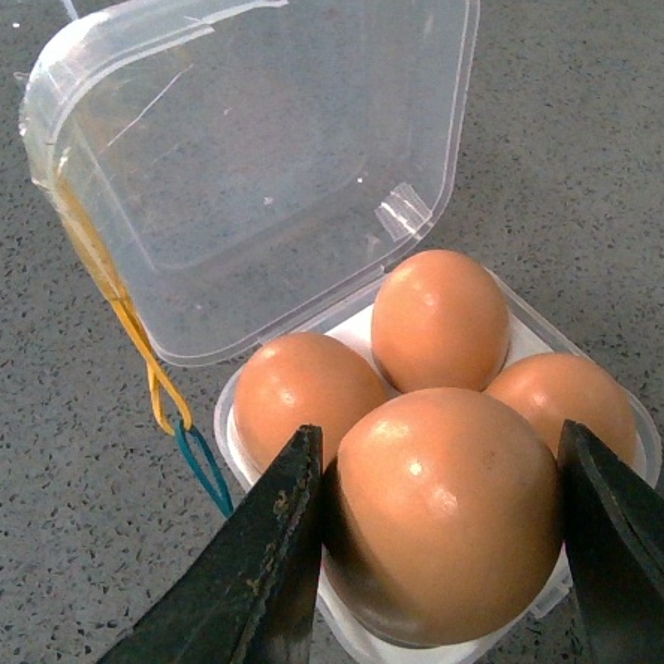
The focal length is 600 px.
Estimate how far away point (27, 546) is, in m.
0.186
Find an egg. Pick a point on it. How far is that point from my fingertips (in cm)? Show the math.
Where the fingertips would meet: at (426, 446), depth: about 10.0 cm
Egg: at (440, 316), depth: about 16.5 cm
Forward = object depth - fingertip depth = 16.5 - 10.0 = 6.5 cm
Right of the fingertips: about 0.9 cm
Down from the fingertips: about -2.1 cm
Straight-line distance = sqrt(forward^2 + right^2 + down^2) = sqrt(6.5^2 + 0.9^2 + (-2.1)^2) = 6.9 cm
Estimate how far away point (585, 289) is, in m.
0.238
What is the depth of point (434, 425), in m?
0.091
